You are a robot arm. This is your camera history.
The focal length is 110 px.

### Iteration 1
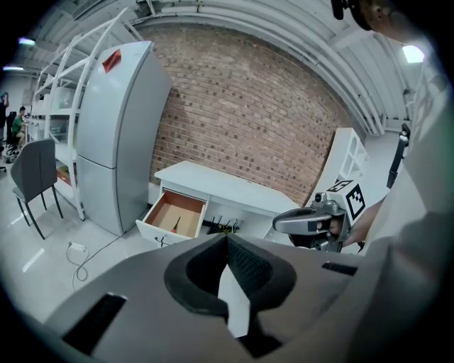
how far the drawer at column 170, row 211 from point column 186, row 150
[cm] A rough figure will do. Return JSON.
{"answer_cm": 67}
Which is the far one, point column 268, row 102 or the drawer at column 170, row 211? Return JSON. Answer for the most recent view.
{"answer": "point column 268, row 102"}

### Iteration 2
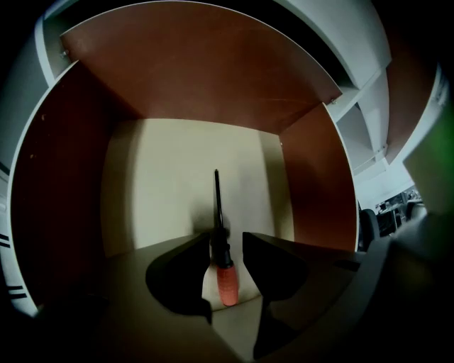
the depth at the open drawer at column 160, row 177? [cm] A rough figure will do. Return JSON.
{"answer_cm": 11}
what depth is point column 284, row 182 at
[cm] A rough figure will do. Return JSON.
{"answer_cm": 16}

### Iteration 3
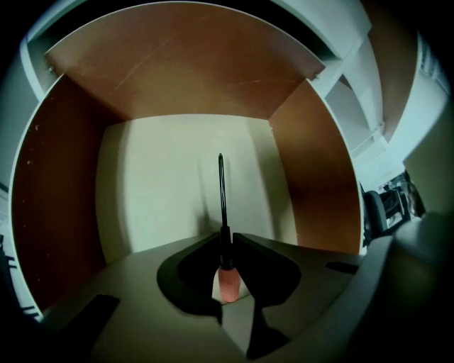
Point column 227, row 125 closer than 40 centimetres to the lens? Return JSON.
{"answer": true}
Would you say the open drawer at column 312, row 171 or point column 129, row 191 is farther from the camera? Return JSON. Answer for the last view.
{"answer": "open drawer at column 312, row 171"}
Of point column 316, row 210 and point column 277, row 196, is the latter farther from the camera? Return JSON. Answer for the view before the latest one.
{"answer": true}
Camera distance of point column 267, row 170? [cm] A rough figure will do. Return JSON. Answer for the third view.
{"answer_cm": 15}
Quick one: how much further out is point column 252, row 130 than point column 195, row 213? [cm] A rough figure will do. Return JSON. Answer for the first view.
{"answer_cm": 34}
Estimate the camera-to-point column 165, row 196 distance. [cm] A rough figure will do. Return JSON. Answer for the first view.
{"answer_cm": 68}
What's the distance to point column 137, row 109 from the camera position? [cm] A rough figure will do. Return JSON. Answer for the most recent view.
{"answer_cm": 10}
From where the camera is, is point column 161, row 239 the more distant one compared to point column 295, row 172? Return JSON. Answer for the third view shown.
{"answer": false}
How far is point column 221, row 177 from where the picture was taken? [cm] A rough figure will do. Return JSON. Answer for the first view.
{"answer_cm": 97}
